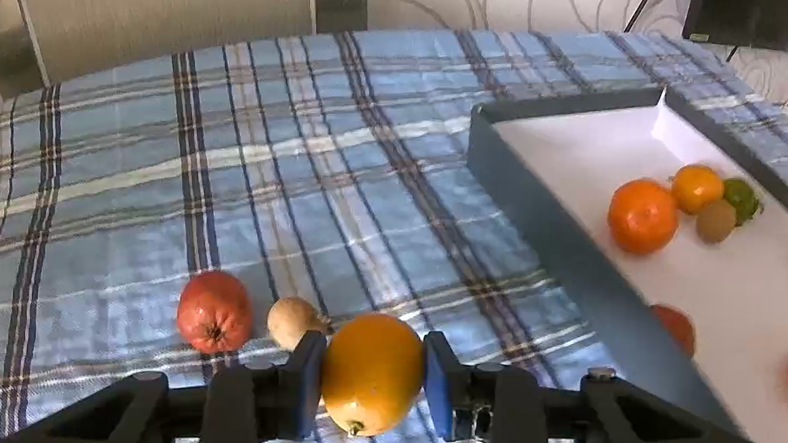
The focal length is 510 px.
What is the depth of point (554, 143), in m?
0.307
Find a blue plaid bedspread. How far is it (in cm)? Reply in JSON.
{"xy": [24, 251], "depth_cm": 24.6}
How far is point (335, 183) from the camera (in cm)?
29.4
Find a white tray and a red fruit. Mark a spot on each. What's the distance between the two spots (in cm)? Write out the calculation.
White tray: pixel (757, 291), depth: about 22.9 cm
Red fruit: pixel (212, 309), depth: about 19.7 cm
Difference across the image: about 28.7 cm
Depth difference = 22.9 - 19.7 = 3.2 cm
Total distance = sqrt(difference across the image^2 + depth difference^2) = sqrt(28.7^2 + 3.2^2) = 28.9 cm
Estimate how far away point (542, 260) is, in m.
0.247
